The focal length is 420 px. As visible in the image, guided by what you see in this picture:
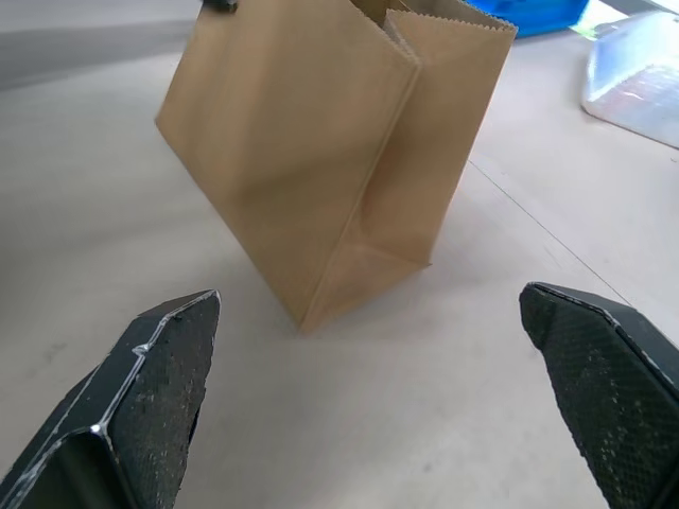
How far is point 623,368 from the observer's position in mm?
67

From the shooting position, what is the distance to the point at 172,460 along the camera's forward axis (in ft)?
0.234

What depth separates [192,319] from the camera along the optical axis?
84 mm

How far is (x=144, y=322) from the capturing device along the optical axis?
7.4cm

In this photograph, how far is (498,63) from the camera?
0.575ft

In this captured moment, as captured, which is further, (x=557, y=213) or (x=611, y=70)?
(x=611, y=70)

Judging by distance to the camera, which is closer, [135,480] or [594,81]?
[135,480]

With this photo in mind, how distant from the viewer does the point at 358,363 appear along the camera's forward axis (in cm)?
21.9

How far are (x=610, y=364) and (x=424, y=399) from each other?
0.153m

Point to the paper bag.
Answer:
[319, 148]

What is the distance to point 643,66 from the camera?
437 mm

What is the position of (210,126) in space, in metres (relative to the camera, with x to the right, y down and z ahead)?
(-0.077, -0.079, 0.258)

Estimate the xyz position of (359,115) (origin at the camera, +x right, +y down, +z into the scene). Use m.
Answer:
(0.010, -0.058, 0.175)

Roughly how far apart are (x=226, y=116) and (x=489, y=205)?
7.93 inches

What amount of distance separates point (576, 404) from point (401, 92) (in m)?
0.124

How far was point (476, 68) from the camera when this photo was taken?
0.174m

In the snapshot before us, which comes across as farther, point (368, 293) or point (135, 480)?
point (368, 293)

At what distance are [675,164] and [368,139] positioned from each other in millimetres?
394
